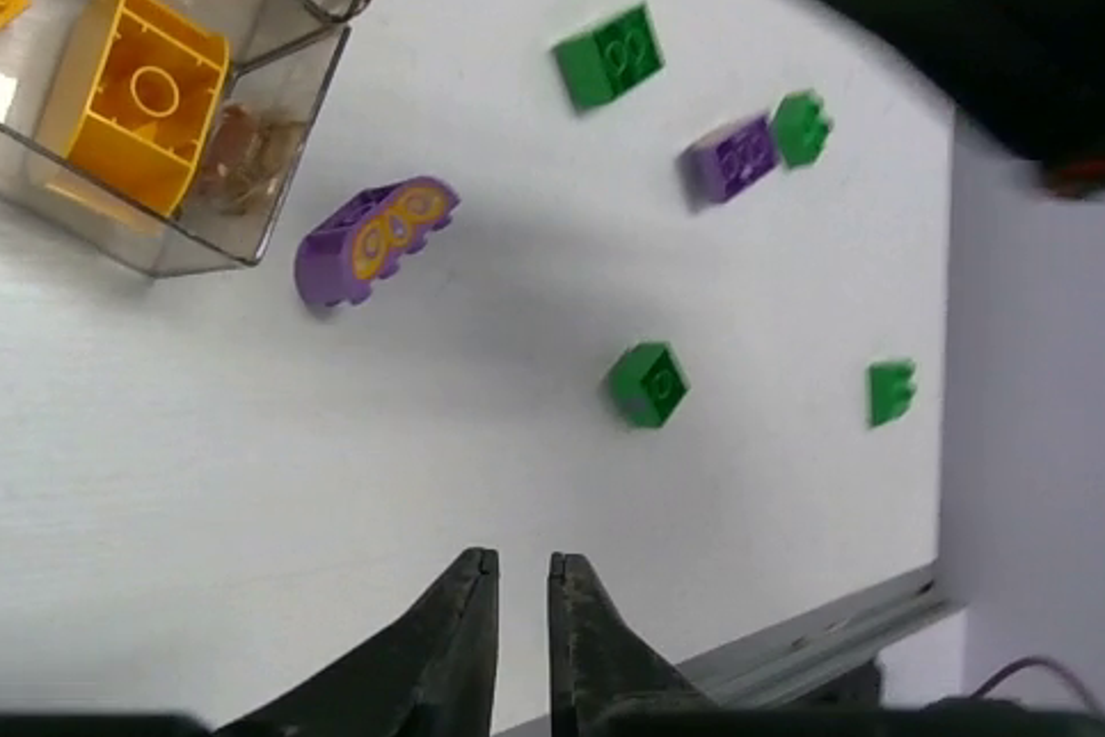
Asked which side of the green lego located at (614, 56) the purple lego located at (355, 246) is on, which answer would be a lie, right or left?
right
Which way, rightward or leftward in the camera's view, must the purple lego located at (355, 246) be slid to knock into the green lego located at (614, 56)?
rightward
